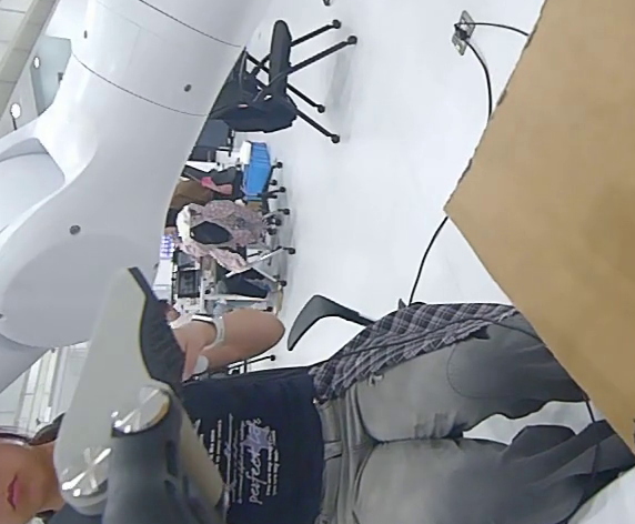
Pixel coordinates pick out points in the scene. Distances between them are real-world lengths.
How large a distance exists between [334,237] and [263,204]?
1241 mm

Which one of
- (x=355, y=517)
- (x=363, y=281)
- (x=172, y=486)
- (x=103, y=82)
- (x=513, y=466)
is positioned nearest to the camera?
(x=172, y=486)

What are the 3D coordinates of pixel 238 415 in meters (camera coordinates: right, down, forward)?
(-0.141, 0.272, 0.979)

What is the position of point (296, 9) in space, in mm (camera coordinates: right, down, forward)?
(-169, -1742, 3716)

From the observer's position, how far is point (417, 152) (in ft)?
7.08

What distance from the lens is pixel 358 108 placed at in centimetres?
289.2

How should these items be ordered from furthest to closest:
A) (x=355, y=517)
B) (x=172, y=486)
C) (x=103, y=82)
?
(x=355, y=517) → (x=103, y=82) → (x=172, y=486)

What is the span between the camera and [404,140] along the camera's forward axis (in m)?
2.29

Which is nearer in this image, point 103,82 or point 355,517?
point 103,82

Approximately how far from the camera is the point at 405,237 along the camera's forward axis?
2244 millimetres

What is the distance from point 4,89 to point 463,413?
5981 millimetres

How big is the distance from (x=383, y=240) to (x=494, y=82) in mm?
995

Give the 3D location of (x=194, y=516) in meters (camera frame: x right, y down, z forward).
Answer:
(-0.018, 0.037, 0.081)

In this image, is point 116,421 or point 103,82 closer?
point 116,421

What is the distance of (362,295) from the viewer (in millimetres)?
2695

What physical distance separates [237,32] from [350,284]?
8.507ft

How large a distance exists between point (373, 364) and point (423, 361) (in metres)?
0.12

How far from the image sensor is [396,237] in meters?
2.33

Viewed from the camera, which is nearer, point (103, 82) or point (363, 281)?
point (103, 82)

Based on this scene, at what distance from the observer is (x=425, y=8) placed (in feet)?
7.05

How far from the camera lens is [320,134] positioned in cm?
346.0

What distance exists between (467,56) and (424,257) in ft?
2.52

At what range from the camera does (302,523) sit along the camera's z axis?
976mm
